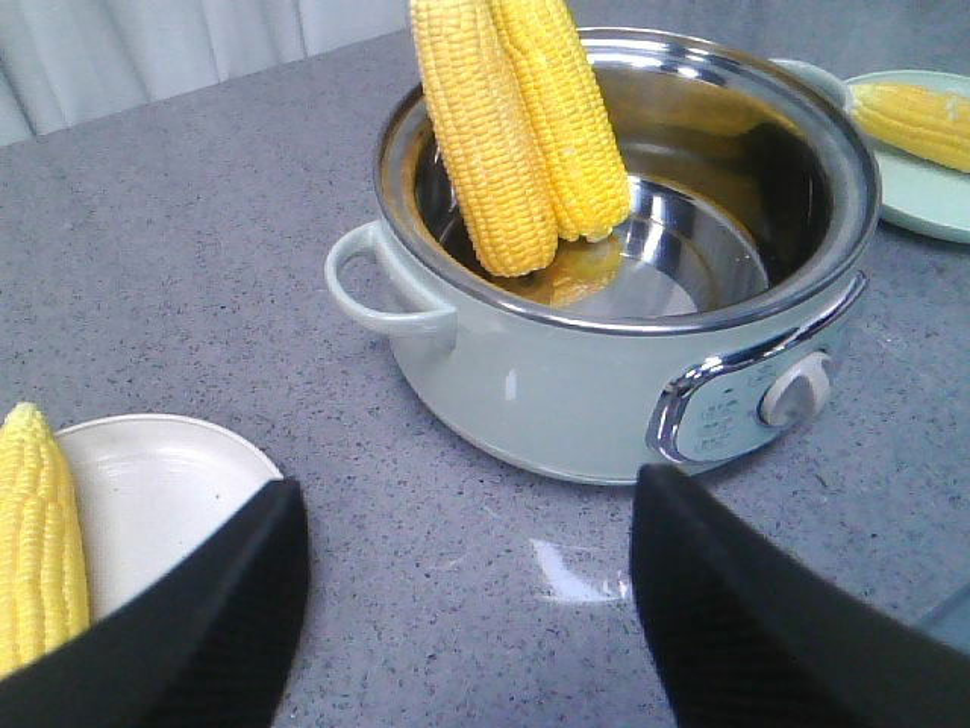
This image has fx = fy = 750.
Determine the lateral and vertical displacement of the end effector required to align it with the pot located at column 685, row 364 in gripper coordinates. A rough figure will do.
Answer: Right by 0.09 meters, down by 0.05 meters.
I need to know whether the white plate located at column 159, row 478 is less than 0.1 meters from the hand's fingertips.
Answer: No.
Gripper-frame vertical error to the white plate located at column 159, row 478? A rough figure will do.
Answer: Down by 0.14 meters.
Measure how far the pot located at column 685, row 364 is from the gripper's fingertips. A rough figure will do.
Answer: 0.20 meters.
